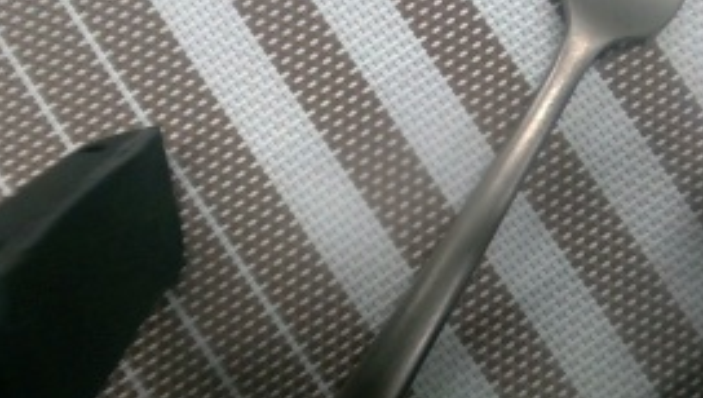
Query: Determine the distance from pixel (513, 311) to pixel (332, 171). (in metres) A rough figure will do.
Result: 0.04 metres
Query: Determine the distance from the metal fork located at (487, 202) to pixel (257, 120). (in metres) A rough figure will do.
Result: 0.04 metres
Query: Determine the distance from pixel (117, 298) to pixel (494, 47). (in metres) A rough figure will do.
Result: 0.07 metres
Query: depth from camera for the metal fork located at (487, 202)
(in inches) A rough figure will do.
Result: 3 inches
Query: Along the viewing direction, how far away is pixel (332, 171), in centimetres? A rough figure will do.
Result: 9 centimetres
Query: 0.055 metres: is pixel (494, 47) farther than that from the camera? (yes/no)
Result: yes
